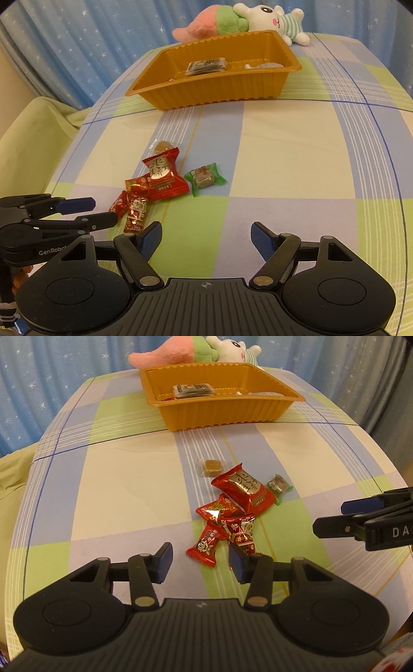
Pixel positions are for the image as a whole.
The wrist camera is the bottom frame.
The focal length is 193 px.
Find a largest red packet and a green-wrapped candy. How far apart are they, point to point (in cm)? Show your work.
Largest red packet: at (245, 490), depth ~ 20.1 cm
Green-wrapped candy: at (278, 487), depth ~ 22.5 cm
Offset across the image ~ 5.0 cm
Depth offset = 22.5 - 20.1 = 2.4 cm
Straight-line distance = sqrt(offset across the image**2 + depth offset**2) = sqrt(5.0**2 + 2.4**2) = 5.5 cm
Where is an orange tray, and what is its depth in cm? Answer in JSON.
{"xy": [219, 413], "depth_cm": 28.1}
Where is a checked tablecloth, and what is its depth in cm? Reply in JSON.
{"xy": [116, 490], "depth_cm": 22.9}
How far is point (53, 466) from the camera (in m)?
0.25
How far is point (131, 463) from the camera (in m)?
0.26
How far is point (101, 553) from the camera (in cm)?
18.2
